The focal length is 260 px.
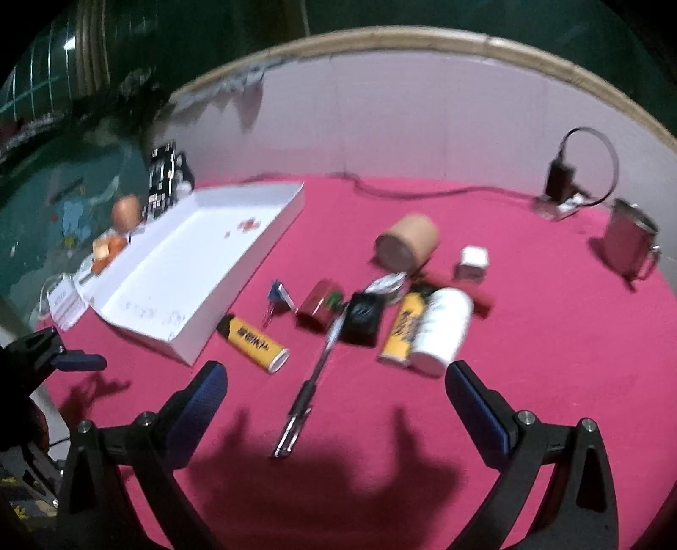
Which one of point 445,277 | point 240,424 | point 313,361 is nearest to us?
point 240,424

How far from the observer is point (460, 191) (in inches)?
15.44

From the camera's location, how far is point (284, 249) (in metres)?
0.33

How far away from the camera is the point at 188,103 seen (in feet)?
1.41

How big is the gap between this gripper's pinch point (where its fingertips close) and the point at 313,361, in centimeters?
8.2

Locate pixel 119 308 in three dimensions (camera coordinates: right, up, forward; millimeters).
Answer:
(-311, -32, 278)

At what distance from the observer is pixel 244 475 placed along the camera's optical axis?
138 millimetres

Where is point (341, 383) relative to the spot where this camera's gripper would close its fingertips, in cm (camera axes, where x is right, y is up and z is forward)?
(0.3, -3.7, 5.8)

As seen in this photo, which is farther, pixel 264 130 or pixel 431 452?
pixel 264 130

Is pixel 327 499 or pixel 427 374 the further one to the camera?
pixel 427 374

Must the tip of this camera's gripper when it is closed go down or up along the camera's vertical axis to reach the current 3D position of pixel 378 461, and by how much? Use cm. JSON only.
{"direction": "down", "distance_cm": 7.8}

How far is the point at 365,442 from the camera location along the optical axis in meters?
0.15

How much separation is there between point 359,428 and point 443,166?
1.492 ft

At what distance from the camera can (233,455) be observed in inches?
5.90

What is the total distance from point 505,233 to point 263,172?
19.72 inches

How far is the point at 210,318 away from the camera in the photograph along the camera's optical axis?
0.23 m

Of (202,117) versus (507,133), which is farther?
(202,117)

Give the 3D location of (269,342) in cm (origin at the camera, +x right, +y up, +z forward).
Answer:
(-5.5, -4.7, 20.9)

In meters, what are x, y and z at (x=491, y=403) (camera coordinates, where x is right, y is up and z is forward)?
(0.055, -0.042, 0.073)

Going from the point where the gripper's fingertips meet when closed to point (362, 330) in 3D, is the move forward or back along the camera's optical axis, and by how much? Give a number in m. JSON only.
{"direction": "forward", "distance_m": 0.069}

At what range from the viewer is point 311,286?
26.9 cm

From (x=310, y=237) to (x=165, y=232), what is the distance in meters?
0.29

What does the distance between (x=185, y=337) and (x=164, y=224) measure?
0.31 metres

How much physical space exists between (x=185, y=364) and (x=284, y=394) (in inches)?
4.27

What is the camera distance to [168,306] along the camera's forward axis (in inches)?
10.61

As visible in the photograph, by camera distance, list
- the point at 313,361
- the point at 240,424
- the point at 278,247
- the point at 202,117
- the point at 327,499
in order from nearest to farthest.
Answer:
the point at 327,499, the point at 240,424, the point at 313,361, the point at 278,247, the point at 202,117

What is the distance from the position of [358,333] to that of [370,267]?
0.10 meters
